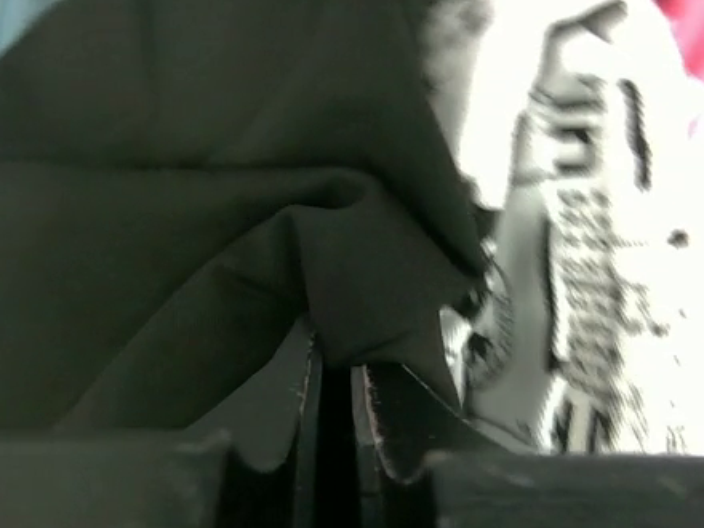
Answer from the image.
- Check whether pixel (132, 5) lies at a greater depth than pixel (282, 421).
- Yes.
- How do pixel (100, 210) and pixel (324, 207) compare, which is closer to the camera?
- Pixel (324, 207).
- How far is pixel (672, 144) from where the picture was taken, in cm?
- 13.1 centimetres.
- What depth does the camera see pixel (20, 312) at, in cm?
- 18.1 centimetres.
- What's the depth of pixel (626, 295) in this frame, in cm?
- 13.7 centimetres.
